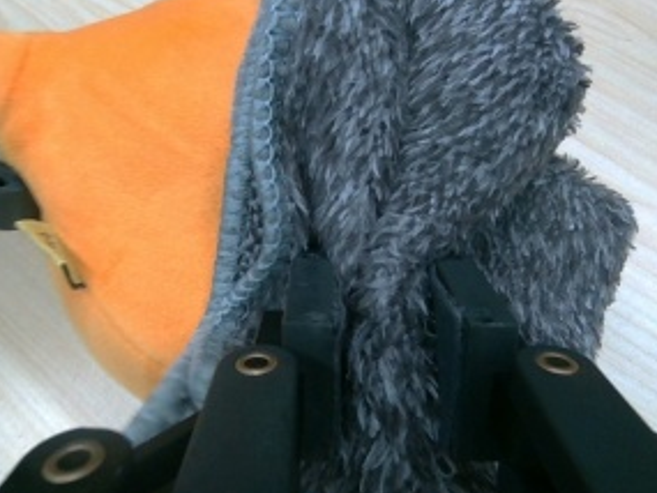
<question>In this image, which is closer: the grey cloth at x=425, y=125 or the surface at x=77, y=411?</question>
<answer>grey cloth at x=425, y=125</answer>
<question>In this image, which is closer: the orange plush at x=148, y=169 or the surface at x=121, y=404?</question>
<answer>orange plush at x=148, y=169</answer>
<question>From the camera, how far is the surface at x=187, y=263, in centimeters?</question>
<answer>9.3</answer>
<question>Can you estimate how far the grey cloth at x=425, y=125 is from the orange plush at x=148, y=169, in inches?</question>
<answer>2.0</answer>
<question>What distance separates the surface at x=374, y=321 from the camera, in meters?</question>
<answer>0.082</answer>
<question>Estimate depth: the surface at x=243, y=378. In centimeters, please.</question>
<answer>6.5</answer>
